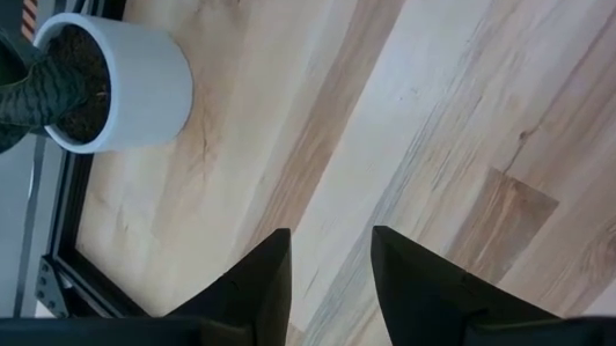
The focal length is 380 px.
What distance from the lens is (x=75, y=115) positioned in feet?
0.904

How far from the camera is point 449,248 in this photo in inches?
9.55

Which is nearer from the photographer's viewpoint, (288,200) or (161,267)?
(288,200)

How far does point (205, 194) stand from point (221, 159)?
0.124 feet

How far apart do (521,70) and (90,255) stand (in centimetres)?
43.5

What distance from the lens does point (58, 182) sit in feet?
1.260

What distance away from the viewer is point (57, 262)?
0.406 metres

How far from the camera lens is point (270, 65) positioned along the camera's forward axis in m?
0.273

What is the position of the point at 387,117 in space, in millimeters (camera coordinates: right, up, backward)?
(51, 36, -245)

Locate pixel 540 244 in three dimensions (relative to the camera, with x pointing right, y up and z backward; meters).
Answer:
(0.135, -0.042, -0.221)

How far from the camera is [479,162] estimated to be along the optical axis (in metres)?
0.227

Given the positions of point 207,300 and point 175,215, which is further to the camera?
point 175,215

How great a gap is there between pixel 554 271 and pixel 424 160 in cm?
9.7

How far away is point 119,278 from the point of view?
1.282 ft

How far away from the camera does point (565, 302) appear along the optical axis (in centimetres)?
22.1

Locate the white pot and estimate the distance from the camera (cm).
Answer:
(119, 82), 24.4 cm

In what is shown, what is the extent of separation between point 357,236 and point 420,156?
0.072 m

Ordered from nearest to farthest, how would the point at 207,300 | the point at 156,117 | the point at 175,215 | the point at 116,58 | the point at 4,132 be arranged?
the point at 207,300 < the point at 4,132 < the point at 116,58 < the point at 156,117 < the point at 175,215
